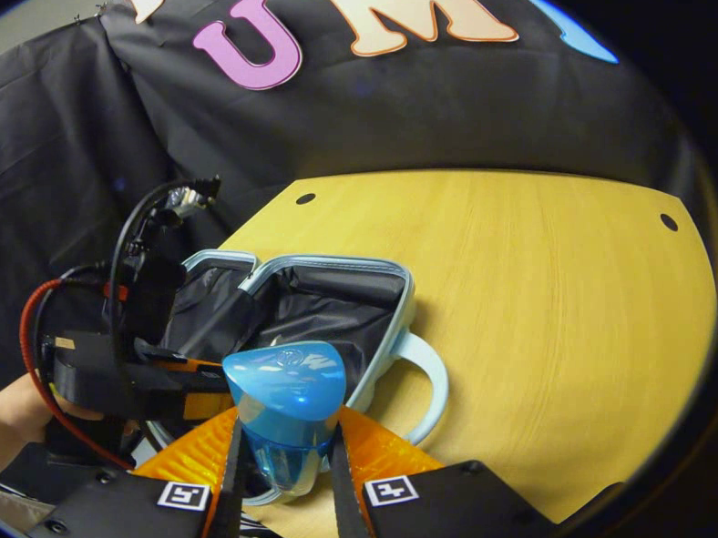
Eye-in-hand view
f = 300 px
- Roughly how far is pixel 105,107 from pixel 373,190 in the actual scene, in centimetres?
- I get 92.2 cm.
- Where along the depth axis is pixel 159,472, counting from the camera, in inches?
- Maybe 2.3 in.
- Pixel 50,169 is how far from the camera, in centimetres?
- 46.4 cm from the camera.
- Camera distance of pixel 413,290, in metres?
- The depth is 0.333 m.
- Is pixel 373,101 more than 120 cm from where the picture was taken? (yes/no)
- No
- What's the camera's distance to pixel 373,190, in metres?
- Roughly 0.690 m.
